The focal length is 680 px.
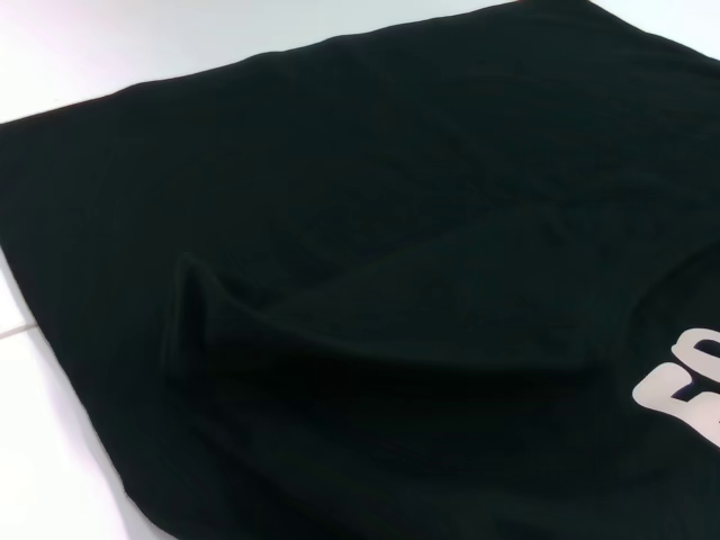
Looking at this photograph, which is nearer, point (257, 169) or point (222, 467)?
point (222, 467)

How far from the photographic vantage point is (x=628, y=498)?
24.2 cm

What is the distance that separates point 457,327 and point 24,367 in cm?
18.1

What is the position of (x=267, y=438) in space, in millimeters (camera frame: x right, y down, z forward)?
(-31, 61, 252)

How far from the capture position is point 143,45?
0.502m

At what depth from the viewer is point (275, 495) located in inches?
9.30

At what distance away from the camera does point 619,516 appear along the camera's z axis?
23.5 centimetres

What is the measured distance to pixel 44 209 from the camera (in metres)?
0.352

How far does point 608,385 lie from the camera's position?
0.282 metres

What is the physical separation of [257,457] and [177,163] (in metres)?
0.201

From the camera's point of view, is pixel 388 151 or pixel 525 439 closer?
pixel 525 439

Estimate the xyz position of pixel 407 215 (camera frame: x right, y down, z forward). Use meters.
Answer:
(0.029, -0.031, 0.363)

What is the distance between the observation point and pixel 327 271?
0.327 metres

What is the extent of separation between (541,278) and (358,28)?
0.297 metres

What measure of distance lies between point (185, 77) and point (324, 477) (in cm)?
31.8

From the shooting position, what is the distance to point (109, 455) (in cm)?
24.9
